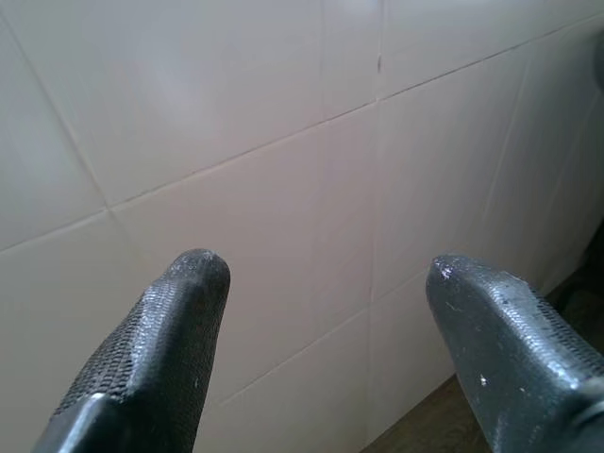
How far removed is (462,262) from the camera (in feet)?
0.294

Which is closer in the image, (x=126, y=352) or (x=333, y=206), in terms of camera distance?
(x=126, y=352)

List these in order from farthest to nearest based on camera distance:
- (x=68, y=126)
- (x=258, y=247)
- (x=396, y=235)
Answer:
(x=396, y=235) → (x=258, y=247) → (x=68, y=126)

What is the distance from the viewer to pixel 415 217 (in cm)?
41.8

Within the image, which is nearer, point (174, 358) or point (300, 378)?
point (174, 358)

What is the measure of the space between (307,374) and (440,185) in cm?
26.7

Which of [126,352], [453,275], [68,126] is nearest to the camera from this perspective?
[126,352]

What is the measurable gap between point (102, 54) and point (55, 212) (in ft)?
0.289

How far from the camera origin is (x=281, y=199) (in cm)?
29.5

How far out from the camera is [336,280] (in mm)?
395

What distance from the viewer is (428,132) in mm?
353

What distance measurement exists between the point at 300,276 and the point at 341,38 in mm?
204

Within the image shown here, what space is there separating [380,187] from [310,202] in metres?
0.079

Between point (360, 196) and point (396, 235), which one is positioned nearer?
point (360, 196)

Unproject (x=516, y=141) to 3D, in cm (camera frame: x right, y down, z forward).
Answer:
(25.0, -10.1, 45.1)

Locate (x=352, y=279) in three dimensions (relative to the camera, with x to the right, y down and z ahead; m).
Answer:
(0.051, 0.057, 0.411)

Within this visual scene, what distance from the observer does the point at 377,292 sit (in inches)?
17.88

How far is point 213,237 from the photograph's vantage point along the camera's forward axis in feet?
0.911

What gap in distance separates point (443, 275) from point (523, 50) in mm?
376

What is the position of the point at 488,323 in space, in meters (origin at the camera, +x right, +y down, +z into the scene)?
(0.035, 0.018, 0.073)

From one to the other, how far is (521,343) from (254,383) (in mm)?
382

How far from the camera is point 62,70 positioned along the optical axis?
0.177 m

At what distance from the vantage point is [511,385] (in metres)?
0.067
